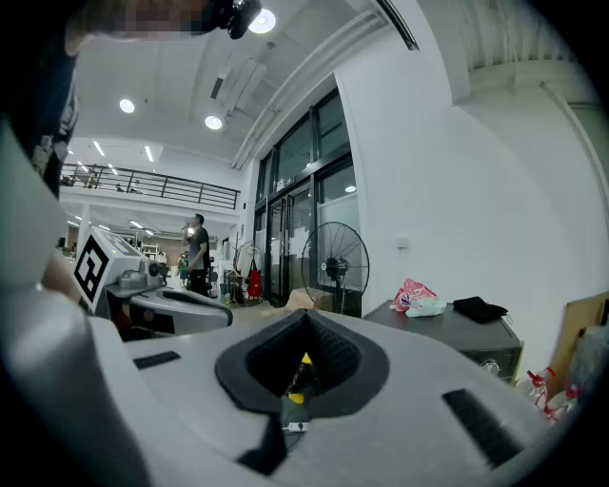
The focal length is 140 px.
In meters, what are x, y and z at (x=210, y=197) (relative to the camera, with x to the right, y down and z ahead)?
(-3.164, -1.446, 4.219)

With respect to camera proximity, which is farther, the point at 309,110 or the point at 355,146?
the point at 309,110

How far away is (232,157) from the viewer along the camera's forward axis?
15.031 ft

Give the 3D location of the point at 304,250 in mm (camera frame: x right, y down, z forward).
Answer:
(-13, 175, 2403)

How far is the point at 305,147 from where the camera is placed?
2894 mm

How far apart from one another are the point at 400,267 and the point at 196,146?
620.8 cm

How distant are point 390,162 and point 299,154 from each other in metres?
2.481

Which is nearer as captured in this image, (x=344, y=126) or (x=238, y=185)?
(x=344, y=126)

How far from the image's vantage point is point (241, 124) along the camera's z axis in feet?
11.147

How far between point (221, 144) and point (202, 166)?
1.032 m

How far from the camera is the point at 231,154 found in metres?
4.453

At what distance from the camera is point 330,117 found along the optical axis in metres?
2.498

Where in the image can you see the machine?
(468, 336)

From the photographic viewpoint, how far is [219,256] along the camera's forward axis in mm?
4562

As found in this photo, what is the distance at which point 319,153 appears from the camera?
2616mm

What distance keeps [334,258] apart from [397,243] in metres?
0.554

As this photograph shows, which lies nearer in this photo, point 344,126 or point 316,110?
point 344,126

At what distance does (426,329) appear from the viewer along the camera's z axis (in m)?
0.379
